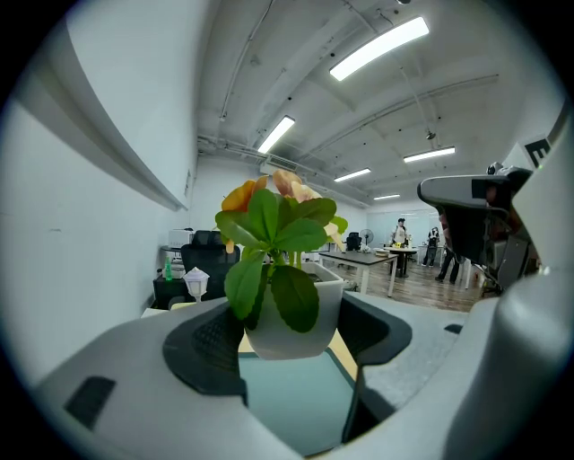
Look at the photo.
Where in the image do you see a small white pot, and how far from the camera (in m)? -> (326, 316), 0.09m
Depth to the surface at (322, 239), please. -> ~0.09m
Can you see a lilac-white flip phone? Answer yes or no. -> No
